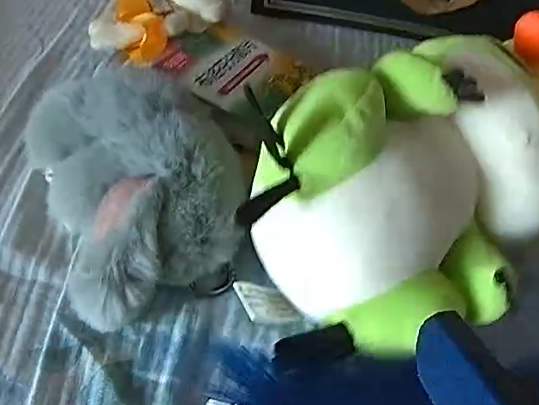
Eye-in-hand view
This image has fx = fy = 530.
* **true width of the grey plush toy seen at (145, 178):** 10.2 cm
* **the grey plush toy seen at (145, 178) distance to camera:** 25.5 cm
